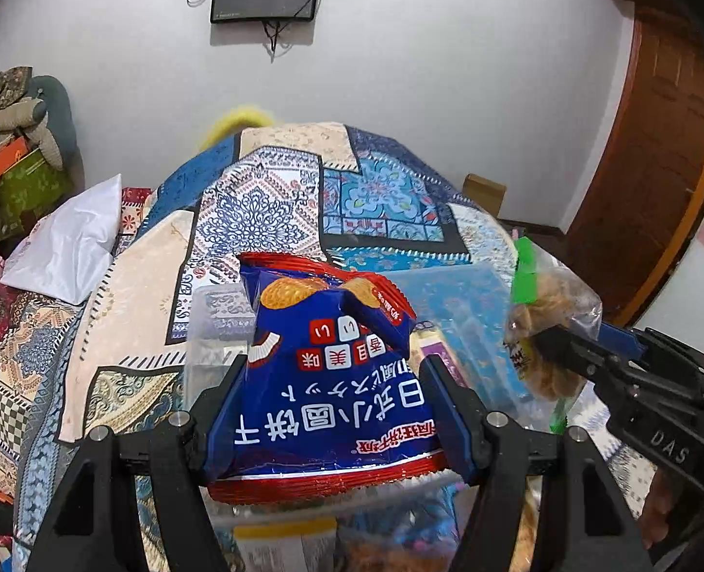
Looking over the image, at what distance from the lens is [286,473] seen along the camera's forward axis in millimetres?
78

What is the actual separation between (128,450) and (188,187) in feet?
1.616

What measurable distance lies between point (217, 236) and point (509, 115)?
1.539 metres

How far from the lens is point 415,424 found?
8.9 centimetres

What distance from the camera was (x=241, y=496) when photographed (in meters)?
0.075

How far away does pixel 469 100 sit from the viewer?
113.5 cm

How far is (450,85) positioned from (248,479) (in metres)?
1.473

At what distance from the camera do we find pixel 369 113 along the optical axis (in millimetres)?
1141

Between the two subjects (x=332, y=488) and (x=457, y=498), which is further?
(x=457, y=498)

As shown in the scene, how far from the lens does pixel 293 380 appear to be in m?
0.090

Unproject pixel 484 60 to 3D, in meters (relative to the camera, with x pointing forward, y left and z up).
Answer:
(0.983, -0.629, 1.037)

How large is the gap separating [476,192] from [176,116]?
1.345 metres

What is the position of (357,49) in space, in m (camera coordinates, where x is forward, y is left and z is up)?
(0.923, -0.034, 0.951)

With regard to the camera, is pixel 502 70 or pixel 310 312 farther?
pixel 502 70

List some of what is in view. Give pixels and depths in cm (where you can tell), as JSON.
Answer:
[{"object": "patchwork quilt", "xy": [290, 202], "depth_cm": 39.8}, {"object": "wooden door", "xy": [650, 130]}, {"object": "white pillow", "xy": [67, 246]}, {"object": "clear plastic bin", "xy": [213, 328]}]

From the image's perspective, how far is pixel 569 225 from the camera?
1725mm

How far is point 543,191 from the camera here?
1.581 metres

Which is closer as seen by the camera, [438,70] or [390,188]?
[390,188]
